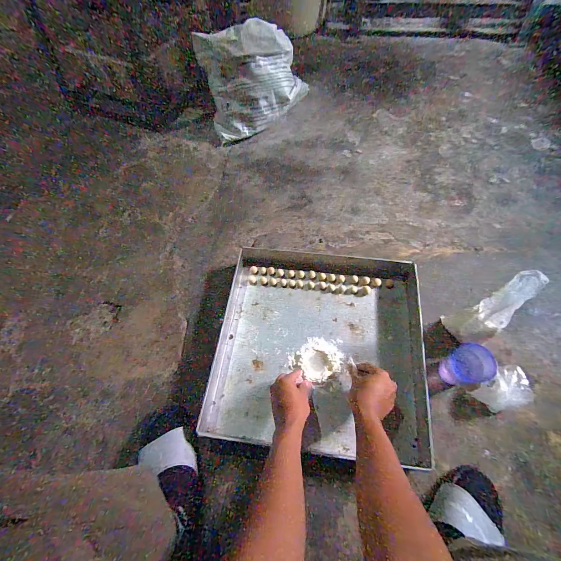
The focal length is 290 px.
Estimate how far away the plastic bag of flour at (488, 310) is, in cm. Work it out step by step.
Edge pixels: (451, 335), (548, 279)
Real size ≈ 24.0 cm
Size in the image = √((548 − 451)² + (335 − 279)²) = 112 px
Depth = focal length × real size ÷ size in the image = 290 × 24.0 ÷ 112 = 62.1 cm
